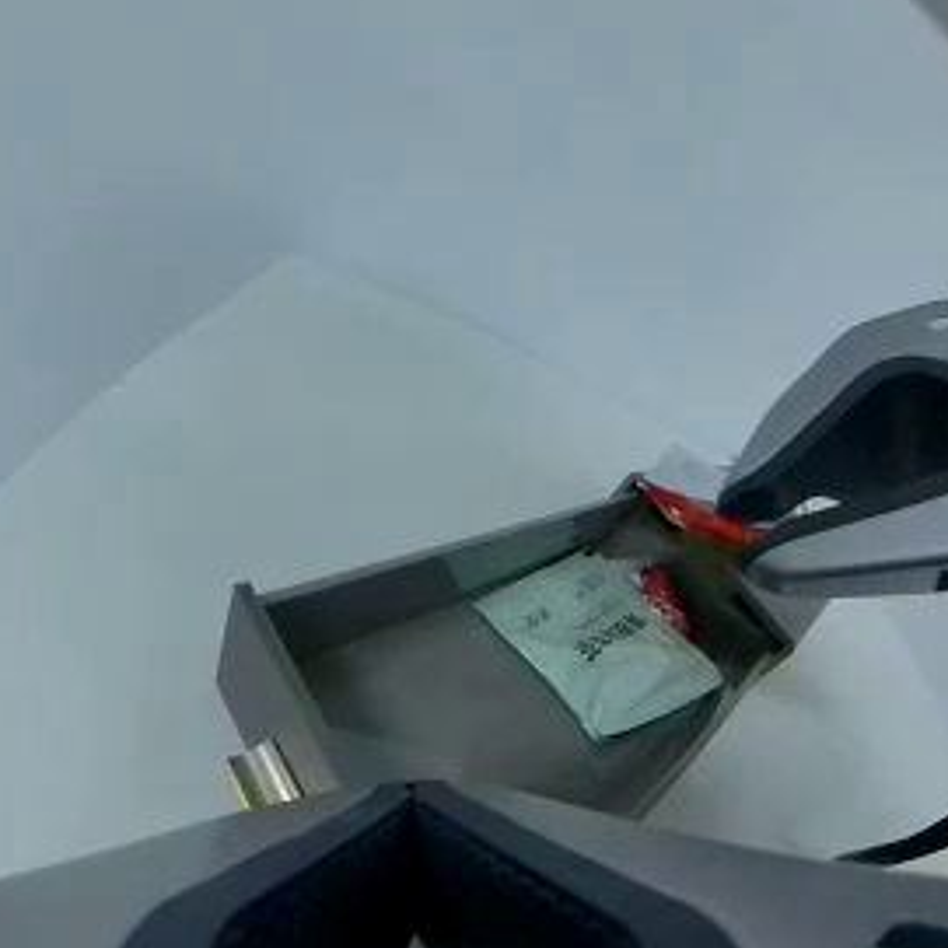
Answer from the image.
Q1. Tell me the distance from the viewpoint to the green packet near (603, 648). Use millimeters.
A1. 226 mm

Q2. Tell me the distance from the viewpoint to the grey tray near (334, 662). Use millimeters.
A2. 188 mm

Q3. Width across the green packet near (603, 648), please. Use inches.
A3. 3.4 in

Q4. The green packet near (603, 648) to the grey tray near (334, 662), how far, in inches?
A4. 4.8 in

